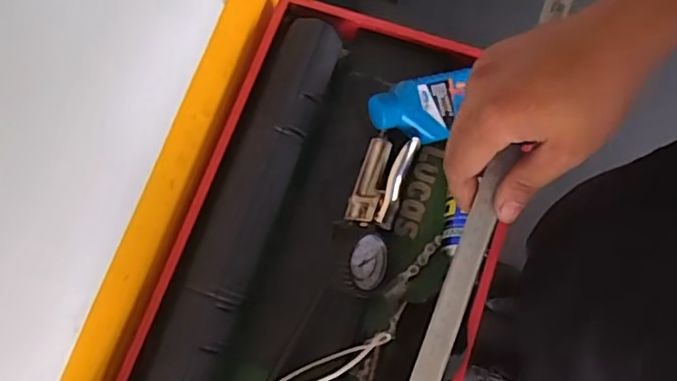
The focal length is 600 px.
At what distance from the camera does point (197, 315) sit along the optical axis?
0.635m

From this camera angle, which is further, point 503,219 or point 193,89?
point 193,89

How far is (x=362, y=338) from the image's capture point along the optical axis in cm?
70.3

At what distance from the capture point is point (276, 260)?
68.3cm

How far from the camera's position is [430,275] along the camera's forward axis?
676mm

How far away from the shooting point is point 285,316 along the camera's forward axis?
68.1 centimetres

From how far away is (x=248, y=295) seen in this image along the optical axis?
0.661m

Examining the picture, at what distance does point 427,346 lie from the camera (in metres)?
0.366

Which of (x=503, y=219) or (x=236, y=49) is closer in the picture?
(x=503, y=219)

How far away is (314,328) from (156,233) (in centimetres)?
20.2

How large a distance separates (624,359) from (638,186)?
4.27 inches

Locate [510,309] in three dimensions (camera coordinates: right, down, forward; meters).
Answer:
(0.373, 0.257, 1.285)

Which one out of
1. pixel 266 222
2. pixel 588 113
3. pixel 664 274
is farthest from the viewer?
pixel 266 222

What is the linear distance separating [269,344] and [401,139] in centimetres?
27.0

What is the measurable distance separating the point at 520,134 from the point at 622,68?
65mm

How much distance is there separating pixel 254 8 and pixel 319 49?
0.301 feet

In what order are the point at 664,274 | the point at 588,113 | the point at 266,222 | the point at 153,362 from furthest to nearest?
the point at 266,222
the point at 153,362
the point at 664,274
the point at 588,113

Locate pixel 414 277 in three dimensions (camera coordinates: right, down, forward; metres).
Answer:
(0.087, 0.099, 0.686)

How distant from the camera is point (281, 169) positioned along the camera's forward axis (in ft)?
2.256

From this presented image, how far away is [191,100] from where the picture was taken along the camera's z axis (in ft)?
2.164

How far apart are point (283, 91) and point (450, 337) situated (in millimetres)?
405

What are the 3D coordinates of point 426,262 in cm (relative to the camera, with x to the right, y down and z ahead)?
(10.2, 8.3, 69.2)
